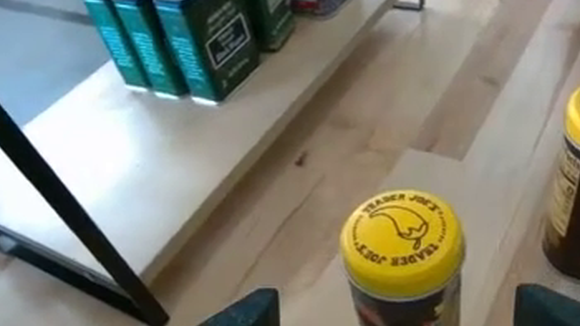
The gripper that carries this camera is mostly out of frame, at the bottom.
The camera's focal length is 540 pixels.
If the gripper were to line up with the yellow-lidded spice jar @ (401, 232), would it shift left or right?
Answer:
Right
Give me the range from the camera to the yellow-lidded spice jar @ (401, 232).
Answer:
20.7 cm
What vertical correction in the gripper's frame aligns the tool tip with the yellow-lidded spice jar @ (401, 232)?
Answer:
Down by 2.0 cm
